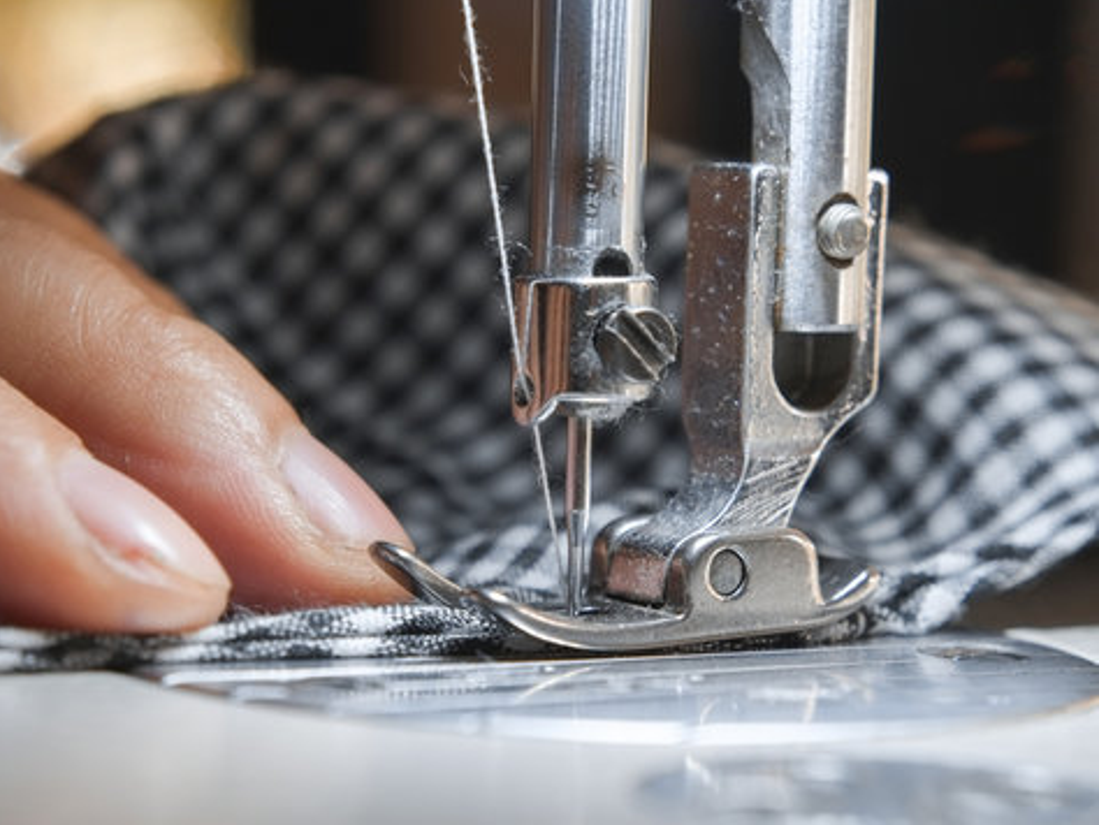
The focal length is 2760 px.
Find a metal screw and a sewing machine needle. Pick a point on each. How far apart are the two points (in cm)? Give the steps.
Metal screw: at (636, 344), depth ≈ 18.3 cm
Sewing machine needle: at (578, 510), depth ≈ 18.8 cm
Offset across the image ≈ 1.2 cm
Depth offset = 18.8 - 18.3 = 0.5 cm
Distance = √(offset across the image² + depth offset²) = √(1.2² + 0.5²) = 1.3 cm
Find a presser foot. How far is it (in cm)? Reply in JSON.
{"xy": [692, 596], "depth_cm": 18.6}
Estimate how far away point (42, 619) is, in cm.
17.8
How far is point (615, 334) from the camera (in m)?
0.182
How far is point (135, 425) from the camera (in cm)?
19.4
